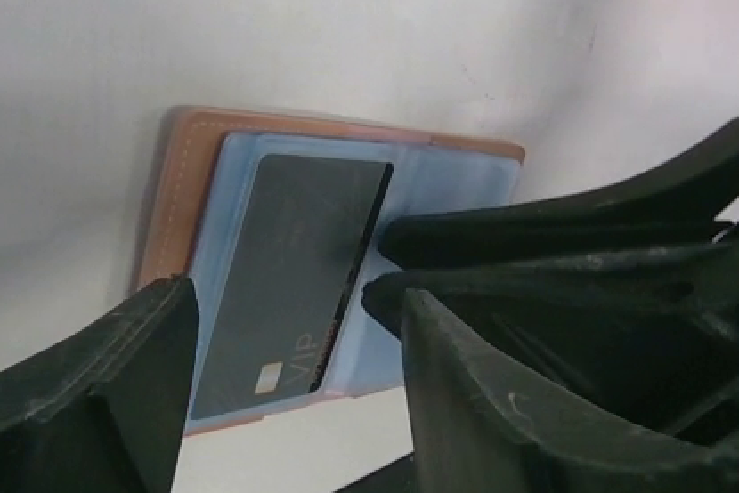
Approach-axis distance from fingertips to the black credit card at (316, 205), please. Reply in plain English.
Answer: The fingertips would draw level with the black credit card at (316, 205) after a forward move of 0.053 m.
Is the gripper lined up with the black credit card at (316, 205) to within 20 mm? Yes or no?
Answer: No.
